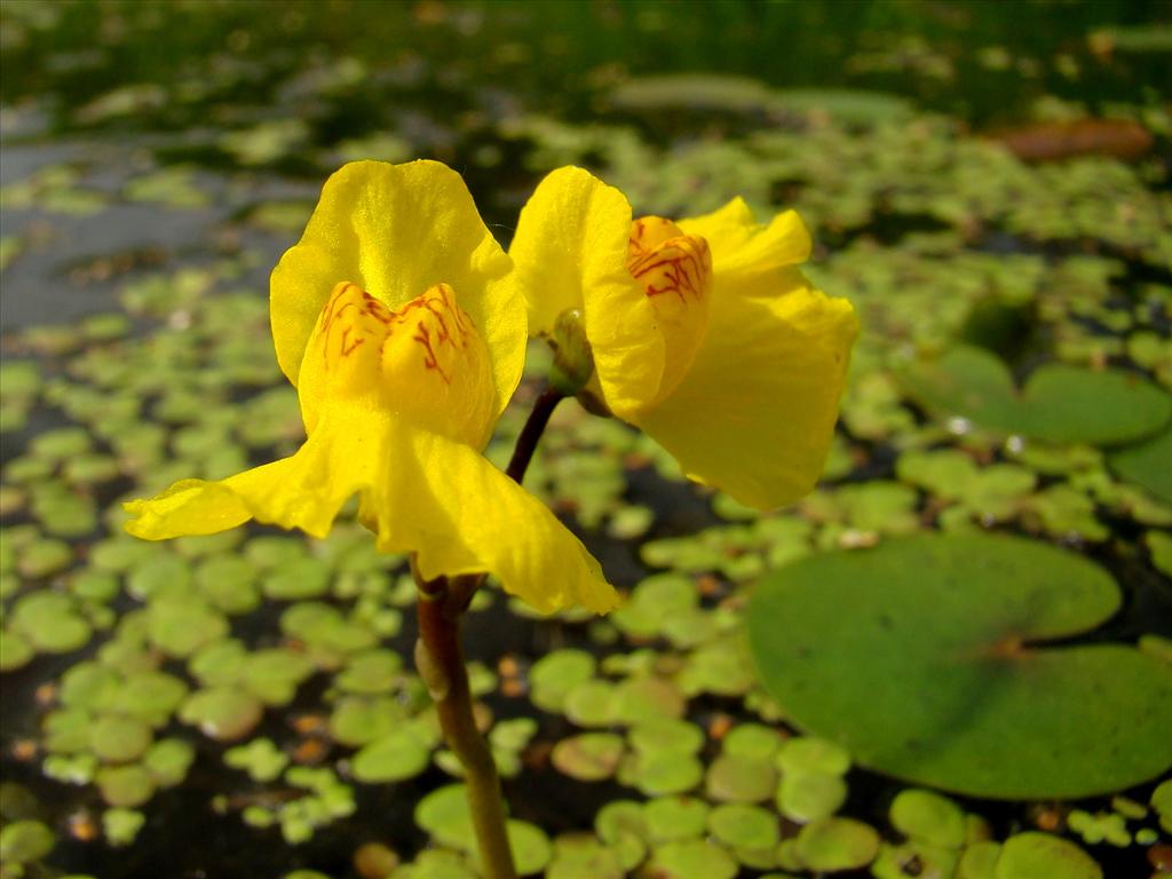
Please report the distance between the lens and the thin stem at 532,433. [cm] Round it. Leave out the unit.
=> 8
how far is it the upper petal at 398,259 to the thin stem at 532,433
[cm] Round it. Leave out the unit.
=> 1
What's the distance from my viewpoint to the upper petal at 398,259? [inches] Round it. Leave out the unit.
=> 3
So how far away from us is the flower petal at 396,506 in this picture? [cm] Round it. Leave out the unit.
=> 7
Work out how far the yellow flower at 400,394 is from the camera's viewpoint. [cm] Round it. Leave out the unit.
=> 7
